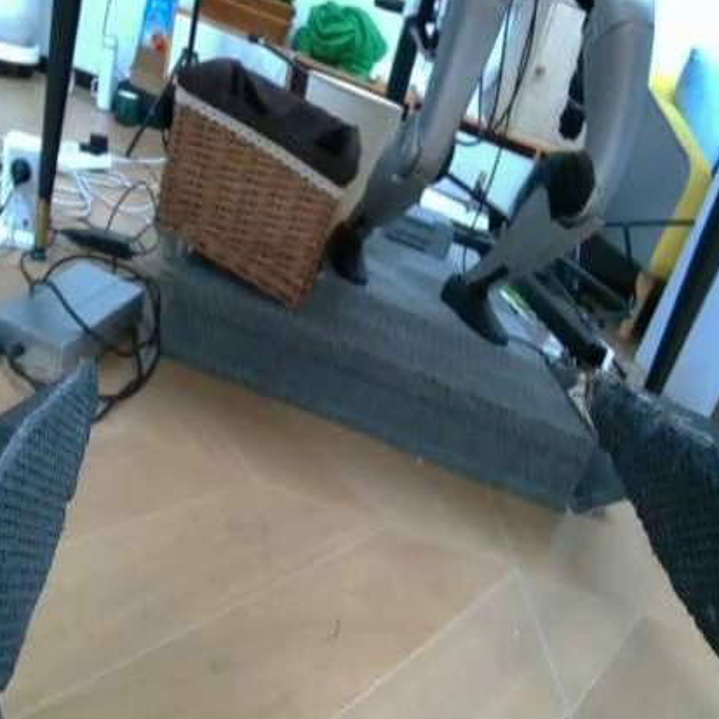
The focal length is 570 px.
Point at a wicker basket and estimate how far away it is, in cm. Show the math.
Position in the image: (244, 202)
Opposite edges: (170, 158), (322, 248)
Size in pixels = √((322 - 170)² + (248 - 158)²) = 177 px
Actual size ≈ 28.4 cm
Depth = focal length · actual size / size in pixels = 570 · 28.4 / 177 = 91.5 cm
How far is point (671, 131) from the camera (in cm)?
199.3
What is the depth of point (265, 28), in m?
2.150
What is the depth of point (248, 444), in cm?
86.7
